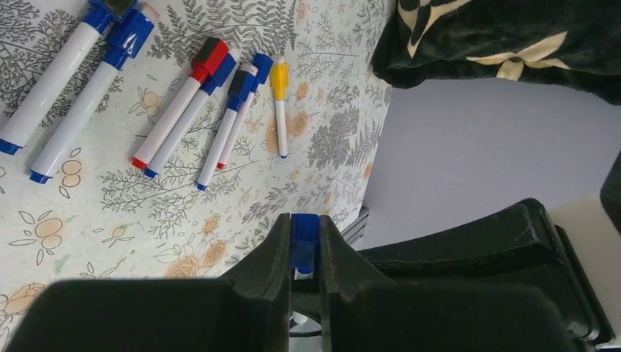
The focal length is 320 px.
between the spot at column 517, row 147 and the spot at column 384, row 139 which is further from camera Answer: the spot at column 384, row 139
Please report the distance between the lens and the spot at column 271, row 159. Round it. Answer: approx. 35 centimeters
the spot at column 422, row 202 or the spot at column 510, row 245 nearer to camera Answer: the spot at column 510, row 245
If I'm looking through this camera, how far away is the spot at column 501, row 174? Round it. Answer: approx. 63 centimeters
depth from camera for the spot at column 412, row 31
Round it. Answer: approx. 48 centimeters
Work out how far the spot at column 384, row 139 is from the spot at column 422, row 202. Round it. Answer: approx. 17 centimeters
